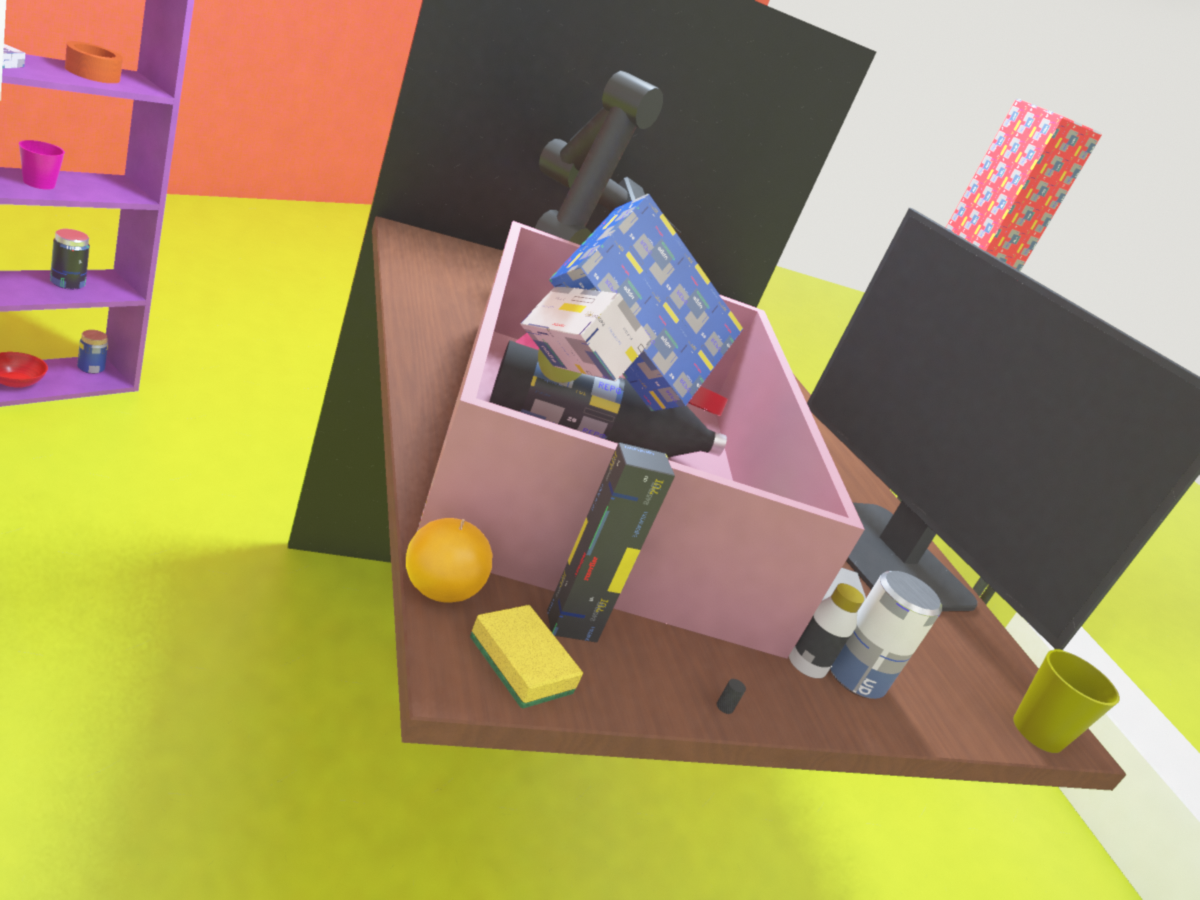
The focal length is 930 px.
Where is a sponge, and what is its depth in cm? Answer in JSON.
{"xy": [525, 656], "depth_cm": 78.5}
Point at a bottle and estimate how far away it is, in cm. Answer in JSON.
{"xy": [827, 631], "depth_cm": 92.6}
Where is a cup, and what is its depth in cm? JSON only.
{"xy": [1060, 704], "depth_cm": 95.7}
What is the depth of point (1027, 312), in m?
1.086
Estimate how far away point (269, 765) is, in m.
1.550
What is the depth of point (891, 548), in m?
1.243
